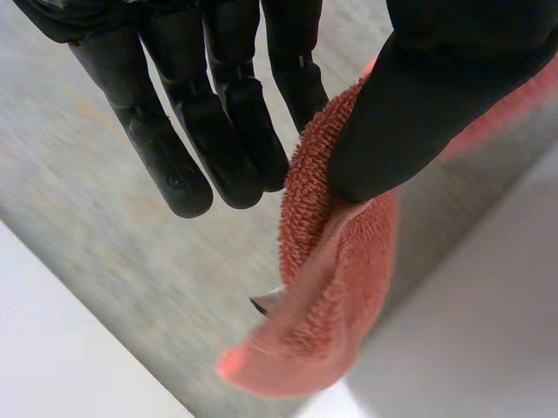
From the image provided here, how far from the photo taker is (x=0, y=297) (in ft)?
1.635

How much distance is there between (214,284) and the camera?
56.4 centimetres

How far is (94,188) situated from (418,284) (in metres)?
0.567

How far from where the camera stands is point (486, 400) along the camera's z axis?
334 millimetres

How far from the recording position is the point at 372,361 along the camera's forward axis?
0.516 metres

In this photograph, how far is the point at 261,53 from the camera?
579 mm

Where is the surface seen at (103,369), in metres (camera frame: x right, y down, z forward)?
(-0.252, 0.225, 0.484)

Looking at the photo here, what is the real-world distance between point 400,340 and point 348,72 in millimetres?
442

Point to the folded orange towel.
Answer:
[331,286]

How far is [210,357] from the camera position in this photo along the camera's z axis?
55.9 centimetres

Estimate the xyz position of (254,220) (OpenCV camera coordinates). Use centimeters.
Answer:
(-4.3, 1.5, 56.9)

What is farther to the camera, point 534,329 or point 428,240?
point 428,240

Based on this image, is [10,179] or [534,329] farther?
[10,179]

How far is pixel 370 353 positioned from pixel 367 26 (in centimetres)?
54.8

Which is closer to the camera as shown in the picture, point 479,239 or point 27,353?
point 27,353

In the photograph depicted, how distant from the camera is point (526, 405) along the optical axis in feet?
0.997

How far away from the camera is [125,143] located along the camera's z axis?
570 mm

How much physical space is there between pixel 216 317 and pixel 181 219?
0.172m
